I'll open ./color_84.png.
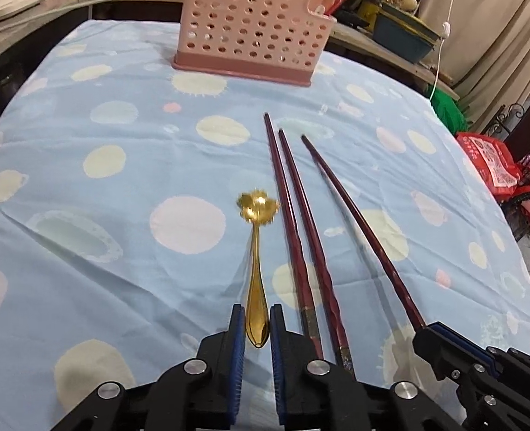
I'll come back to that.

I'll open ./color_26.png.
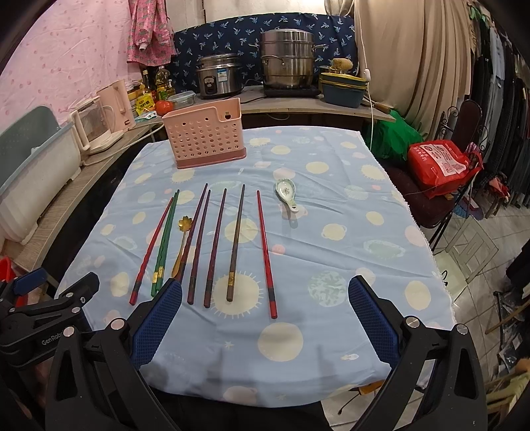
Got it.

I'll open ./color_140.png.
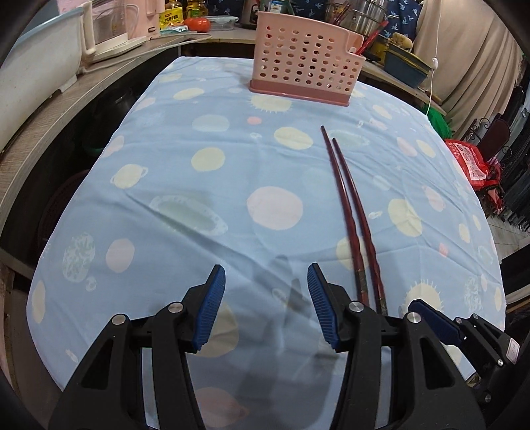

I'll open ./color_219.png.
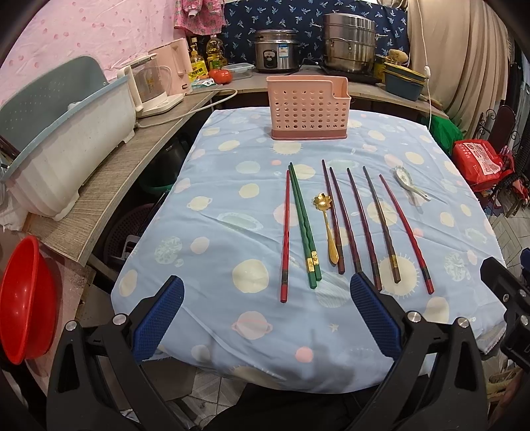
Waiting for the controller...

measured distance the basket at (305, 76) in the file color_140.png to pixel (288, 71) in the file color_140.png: 0.029 metres
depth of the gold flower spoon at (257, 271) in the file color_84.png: 0.168 metres
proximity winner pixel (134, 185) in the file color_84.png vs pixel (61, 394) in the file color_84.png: pixel (61, 394) in the file color_84.png
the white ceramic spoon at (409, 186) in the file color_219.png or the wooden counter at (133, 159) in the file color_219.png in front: the white ceramic spoon
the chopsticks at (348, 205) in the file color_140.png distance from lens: 0.187 metres
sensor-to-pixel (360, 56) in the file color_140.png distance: 0.231 metres
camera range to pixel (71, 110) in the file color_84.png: 0.215 metres
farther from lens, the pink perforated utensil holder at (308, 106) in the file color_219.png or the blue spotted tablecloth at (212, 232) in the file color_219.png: the pink perforated utensil holder
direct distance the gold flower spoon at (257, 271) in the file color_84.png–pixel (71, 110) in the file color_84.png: 0.233 metres
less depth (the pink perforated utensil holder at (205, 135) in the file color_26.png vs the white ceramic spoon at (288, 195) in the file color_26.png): the white ceramic spoon
